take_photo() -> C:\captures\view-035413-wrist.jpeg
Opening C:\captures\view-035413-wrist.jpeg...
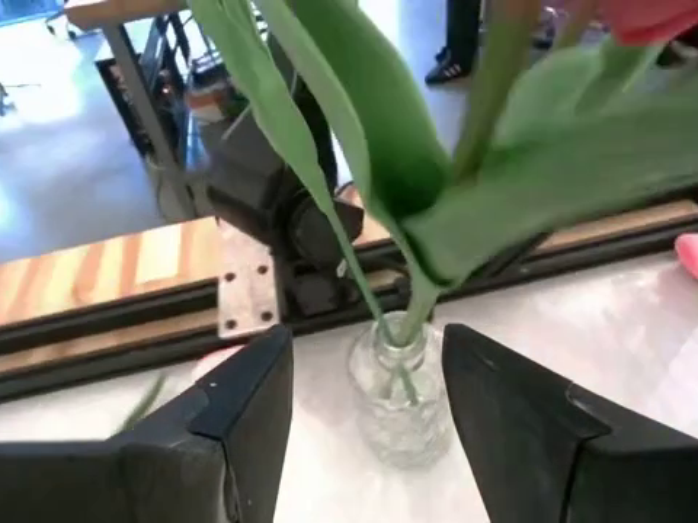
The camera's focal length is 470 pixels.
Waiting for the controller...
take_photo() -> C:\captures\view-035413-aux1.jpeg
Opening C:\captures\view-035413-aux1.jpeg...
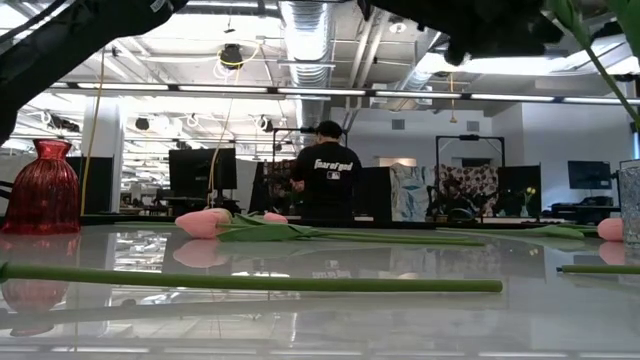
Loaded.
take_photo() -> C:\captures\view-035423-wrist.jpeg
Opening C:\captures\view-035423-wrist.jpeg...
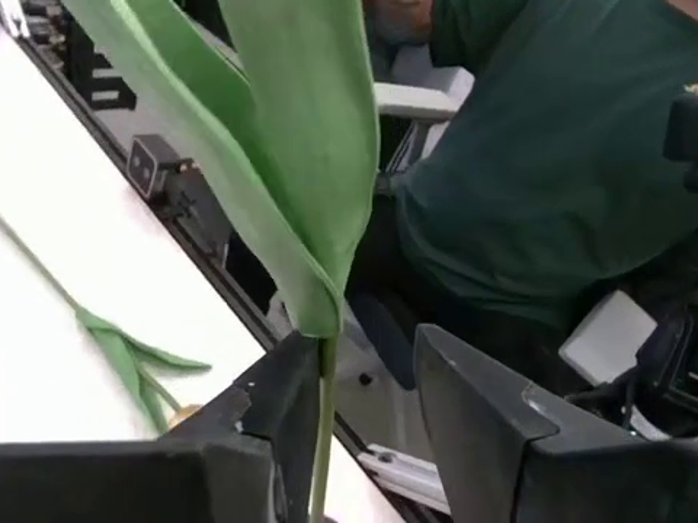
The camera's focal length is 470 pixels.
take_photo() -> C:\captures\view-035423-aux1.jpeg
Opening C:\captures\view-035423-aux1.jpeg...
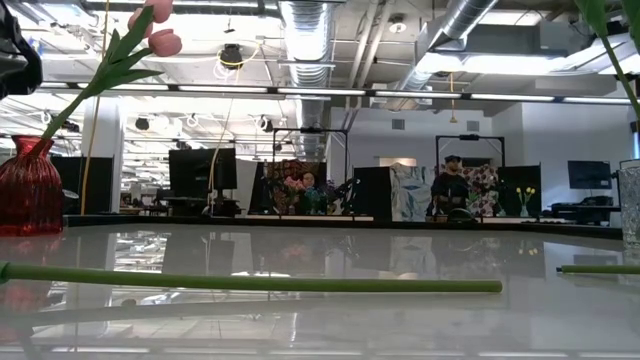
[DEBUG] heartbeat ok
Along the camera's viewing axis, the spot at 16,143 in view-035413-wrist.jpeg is 99.5 inches out.
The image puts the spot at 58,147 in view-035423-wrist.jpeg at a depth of 17.5 inches.
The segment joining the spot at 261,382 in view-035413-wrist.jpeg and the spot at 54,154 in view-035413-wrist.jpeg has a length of 111.7 inches.
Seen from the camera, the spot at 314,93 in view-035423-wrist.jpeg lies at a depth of 3.4 inches.
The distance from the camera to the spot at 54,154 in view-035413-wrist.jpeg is 93.9 inches.
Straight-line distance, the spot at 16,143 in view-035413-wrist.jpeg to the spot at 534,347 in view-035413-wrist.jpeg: 119.8 inches.
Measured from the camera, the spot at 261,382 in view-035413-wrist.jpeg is 2.9 inches away.
